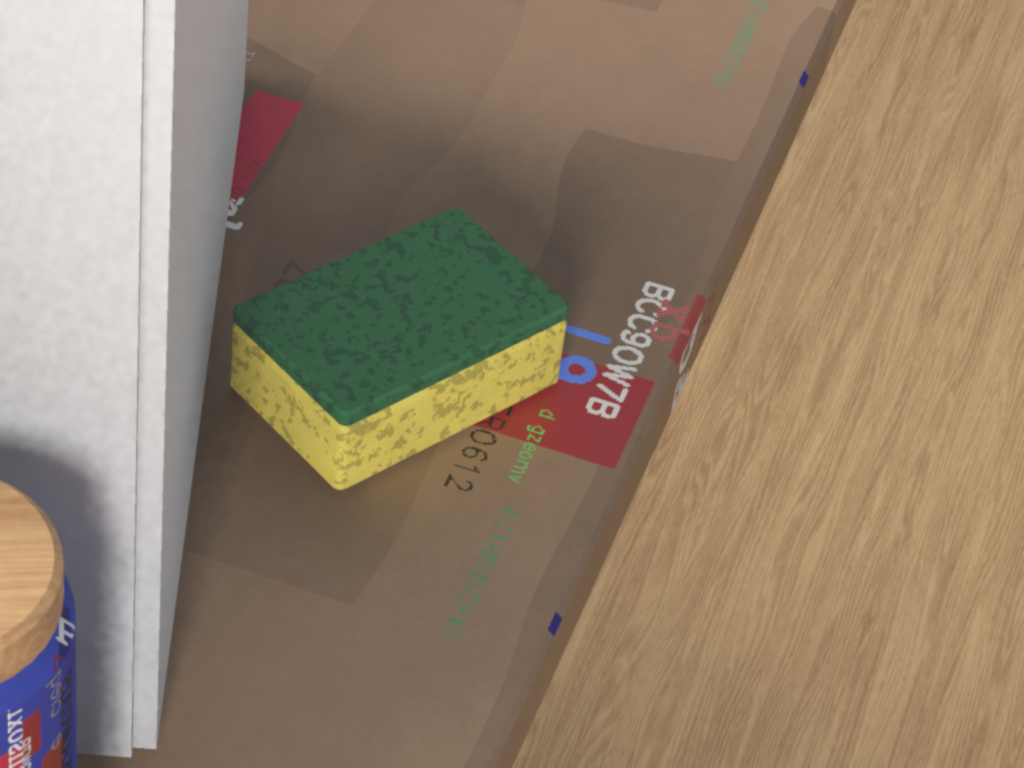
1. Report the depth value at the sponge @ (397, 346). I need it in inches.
34.4 inches
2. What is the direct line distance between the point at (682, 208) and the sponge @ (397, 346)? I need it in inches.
6.0 inches
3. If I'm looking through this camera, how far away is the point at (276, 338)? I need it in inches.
34.3 inches
